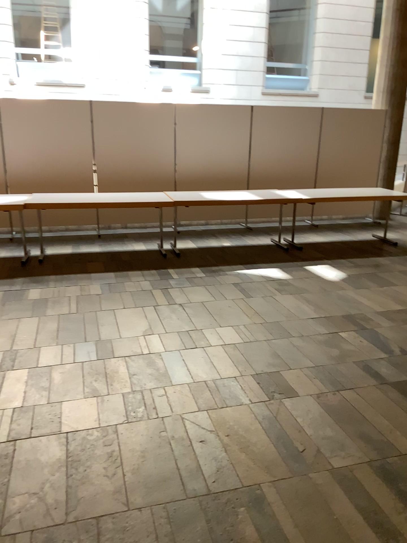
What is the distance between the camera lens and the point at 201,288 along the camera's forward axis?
14.9 feet

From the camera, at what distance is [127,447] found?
2264 millimetres

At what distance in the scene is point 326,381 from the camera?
2883mm

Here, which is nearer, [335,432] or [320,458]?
[320,458]

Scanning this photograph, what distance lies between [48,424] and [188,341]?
1.26 meters

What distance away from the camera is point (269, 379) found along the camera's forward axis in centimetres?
290

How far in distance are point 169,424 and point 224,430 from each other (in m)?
0.30

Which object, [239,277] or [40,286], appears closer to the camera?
[40,286]

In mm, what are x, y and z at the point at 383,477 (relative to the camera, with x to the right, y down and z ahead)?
(838, 979, 2084)

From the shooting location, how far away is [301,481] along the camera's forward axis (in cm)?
205

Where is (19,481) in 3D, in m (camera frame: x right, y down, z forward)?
(-0.83, 0.98, 2.04)

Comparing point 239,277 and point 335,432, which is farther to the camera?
point 239,277

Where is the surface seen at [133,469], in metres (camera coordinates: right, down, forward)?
(-0.33, 0.96, 2.12)

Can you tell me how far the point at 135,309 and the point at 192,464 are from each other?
1.99 meters

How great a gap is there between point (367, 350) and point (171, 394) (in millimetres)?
1530

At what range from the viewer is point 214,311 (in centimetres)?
397

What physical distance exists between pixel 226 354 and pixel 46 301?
187cm

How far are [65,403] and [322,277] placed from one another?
319 cm

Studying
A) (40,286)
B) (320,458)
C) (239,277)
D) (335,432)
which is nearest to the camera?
(320,458)

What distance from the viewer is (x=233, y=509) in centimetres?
189

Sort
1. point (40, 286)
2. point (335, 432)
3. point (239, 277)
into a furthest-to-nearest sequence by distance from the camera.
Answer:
point (239, 277), point (40, 286), point (335, 432)

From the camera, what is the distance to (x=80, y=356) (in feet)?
10.4

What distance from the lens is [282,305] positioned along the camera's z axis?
414cm
